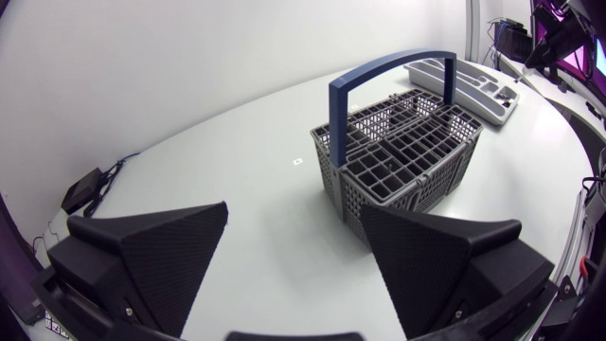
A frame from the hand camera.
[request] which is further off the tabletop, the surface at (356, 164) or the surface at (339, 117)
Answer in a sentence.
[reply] It's the surface at (339, 117).
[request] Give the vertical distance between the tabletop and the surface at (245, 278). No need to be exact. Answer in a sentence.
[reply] Its height is 0 millimeters.
